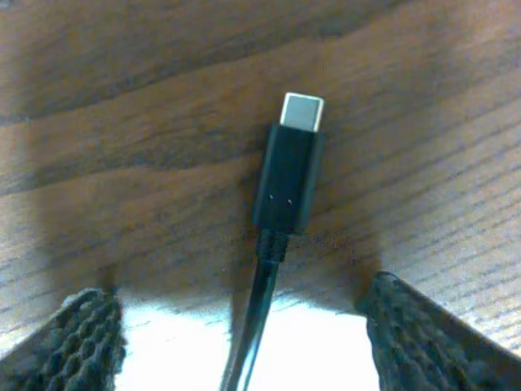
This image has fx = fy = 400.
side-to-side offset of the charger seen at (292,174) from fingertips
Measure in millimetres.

From here, 14 mm right.

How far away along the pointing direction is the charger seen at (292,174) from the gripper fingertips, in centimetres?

Roughly 0.7 cm.

